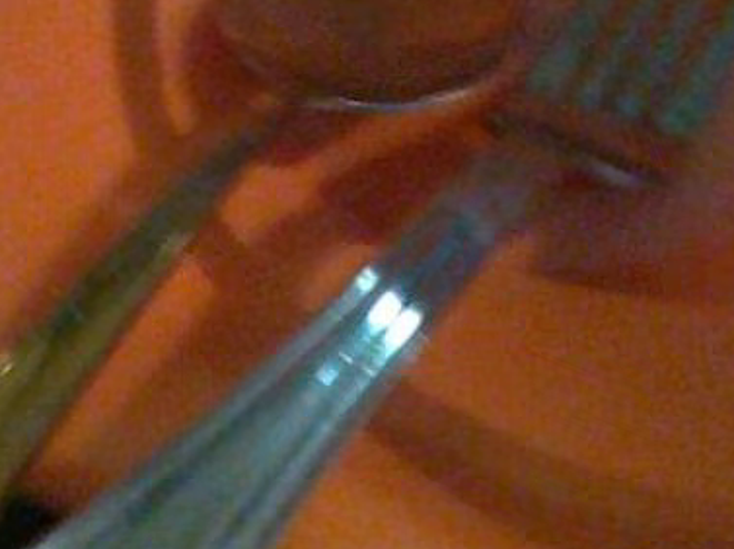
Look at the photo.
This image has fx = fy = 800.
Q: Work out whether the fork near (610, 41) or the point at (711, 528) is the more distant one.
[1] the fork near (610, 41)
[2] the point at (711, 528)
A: 1
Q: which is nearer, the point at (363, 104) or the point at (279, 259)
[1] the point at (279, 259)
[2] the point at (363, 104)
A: 1
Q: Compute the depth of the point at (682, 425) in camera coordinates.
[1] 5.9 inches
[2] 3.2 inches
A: 2
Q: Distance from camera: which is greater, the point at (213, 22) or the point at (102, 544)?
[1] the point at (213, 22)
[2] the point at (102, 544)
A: 1
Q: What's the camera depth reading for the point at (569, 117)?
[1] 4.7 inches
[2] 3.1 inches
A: 1
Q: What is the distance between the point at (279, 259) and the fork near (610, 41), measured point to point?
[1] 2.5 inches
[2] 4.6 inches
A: 1
